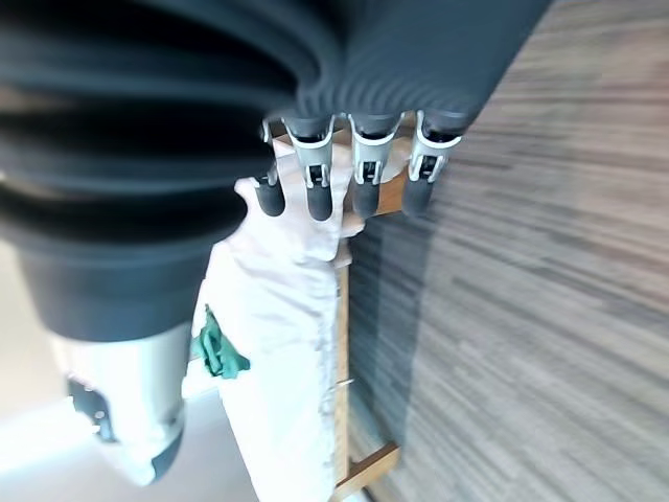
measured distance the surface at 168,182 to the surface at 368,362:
47.0 inches
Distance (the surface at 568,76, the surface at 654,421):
19.7 inches
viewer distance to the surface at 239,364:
24.7 inches
